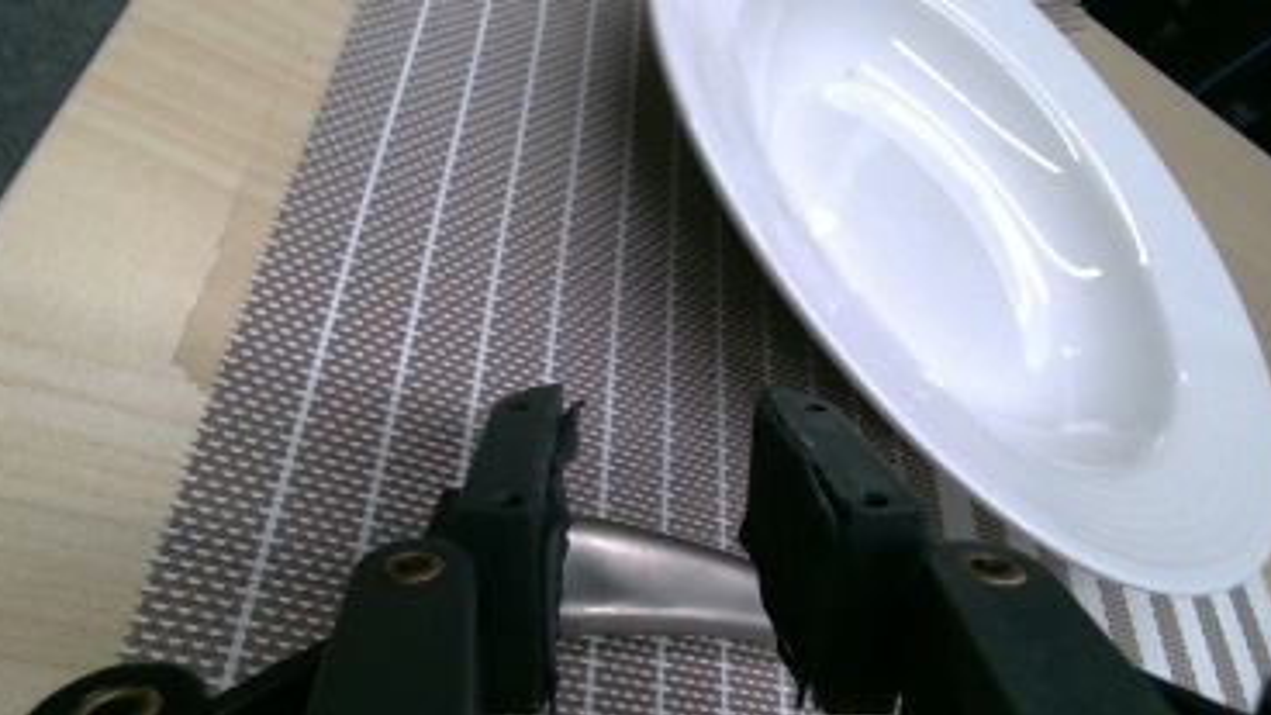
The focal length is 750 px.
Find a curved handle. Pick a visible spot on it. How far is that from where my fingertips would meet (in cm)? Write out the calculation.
Where the fingertips would meet: pixel (661, 464), depth ≈ 11.4 cm
Curved handle: pixel (651, 588), depth ≈ 10.1 cm
Ahead = object depth − fingertip depth = 10.1 − 11.4 = -1.3 cm
Right of the fingertips ≈ -0.2 cm
Down from the fingertips ≈ 1.6 cm
Straight-line distance = √(ahead² + right² + down²) = √((-1.3)² + (-0.2)² + 1.6²) = 2.1 cm
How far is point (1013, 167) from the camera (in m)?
0.24
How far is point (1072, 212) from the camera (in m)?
0.23
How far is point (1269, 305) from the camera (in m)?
0.35
